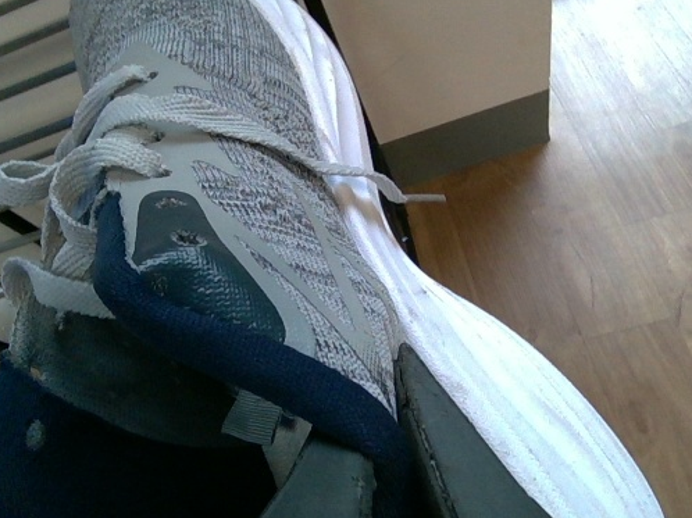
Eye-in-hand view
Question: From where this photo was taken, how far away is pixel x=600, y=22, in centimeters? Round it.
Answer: 78

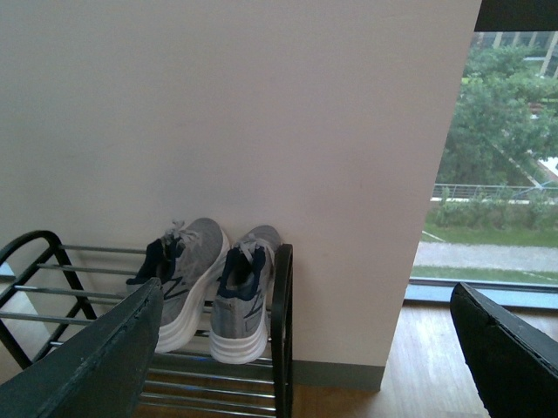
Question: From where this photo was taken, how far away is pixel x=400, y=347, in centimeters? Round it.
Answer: 102

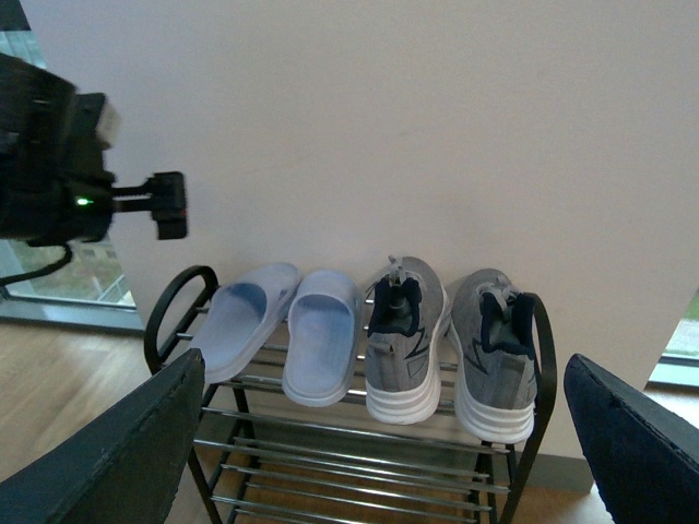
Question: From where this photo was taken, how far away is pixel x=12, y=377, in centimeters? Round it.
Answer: 127

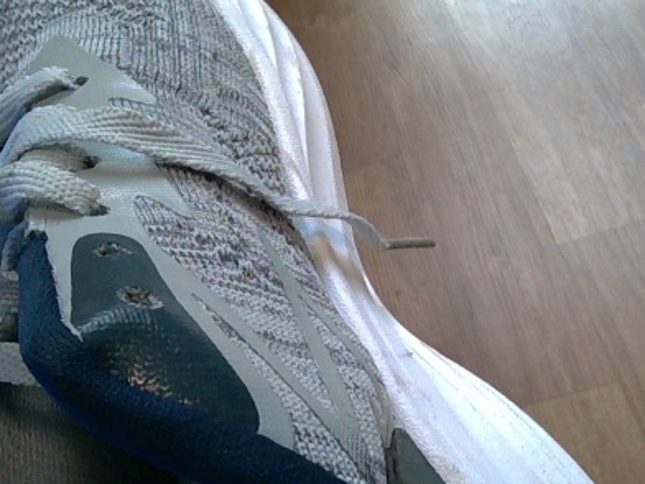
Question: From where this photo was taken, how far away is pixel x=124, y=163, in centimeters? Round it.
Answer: 11

